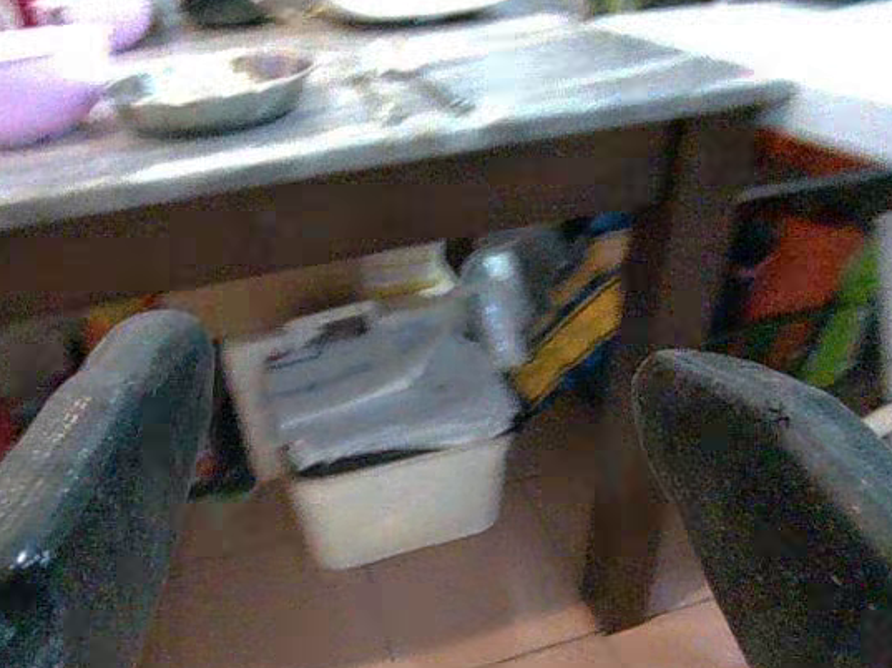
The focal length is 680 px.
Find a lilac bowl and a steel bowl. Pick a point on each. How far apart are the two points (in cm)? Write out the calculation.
Lilac bowl: pixel (19, 85), depth ≈ 44.5 cm
Steel bowl: pixel (176, 83), depth ≈ 53.1 cm
Difference across the image ≈ 8.4 cm
Depth difference = 53.1 − 44.5 = 8.6 cm
Distance = √(difference across the image² + depth difference²) = √(8.4² + 8.6²) = 12.0 cm
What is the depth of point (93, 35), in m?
0.53
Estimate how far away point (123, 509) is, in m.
0.07
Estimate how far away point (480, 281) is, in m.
1.10
